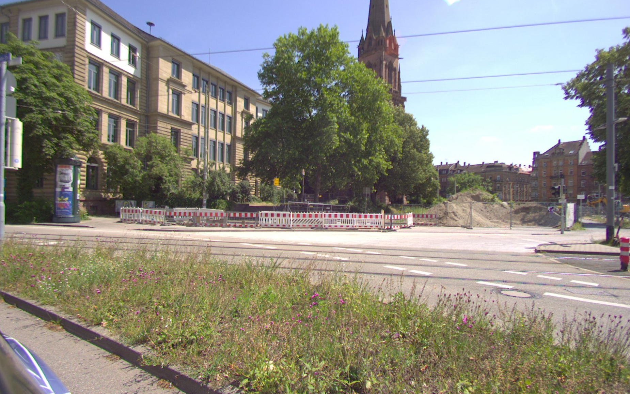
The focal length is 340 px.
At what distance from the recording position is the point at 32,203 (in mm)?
22693

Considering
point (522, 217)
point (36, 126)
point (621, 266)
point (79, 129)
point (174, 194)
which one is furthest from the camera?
point (522, 217)

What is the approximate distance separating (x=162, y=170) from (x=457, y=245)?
25638mm

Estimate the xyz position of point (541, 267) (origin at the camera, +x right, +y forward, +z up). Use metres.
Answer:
(5.82, 8.91, -1.75)

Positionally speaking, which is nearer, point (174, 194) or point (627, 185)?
point (174, 194)

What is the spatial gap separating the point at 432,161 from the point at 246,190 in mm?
26557

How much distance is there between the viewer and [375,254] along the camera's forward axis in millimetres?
10622

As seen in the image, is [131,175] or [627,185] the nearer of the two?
[131,175]

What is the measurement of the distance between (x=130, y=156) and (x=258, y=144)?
39.9 ft

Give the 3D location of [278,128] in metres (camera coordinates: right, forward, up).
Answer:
(-3.67, 34.38, 6.74)

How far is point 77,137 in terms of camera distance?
25659 millimetres

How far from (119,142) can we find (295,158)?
18.8m

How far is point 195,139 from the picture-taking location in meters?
45.2

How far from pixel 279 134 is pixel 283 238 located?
67.0 feet

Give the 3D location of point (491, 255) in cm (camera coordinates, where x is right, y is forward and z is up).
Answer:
(561, 1096, -179)

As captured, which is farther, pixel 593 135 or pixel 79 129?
pixel 593 135

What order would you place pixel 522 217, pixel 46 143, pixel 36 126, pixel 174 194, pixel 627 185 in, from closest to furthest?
pixel 36 126, pixel 46 143, pixel 174 194, pixel 522 217, pixel 627 185

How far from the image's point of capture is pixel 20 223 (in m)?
22.5

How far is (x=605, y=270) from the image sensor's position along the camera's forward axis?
8441 mm

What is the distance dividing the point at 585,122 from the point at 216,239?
47154mm

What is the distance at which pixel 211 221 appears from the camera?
86.8 ft

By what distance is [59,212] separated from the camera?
23085mm

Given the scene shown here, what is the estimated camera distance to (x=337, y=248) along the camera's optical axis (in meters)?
11.8
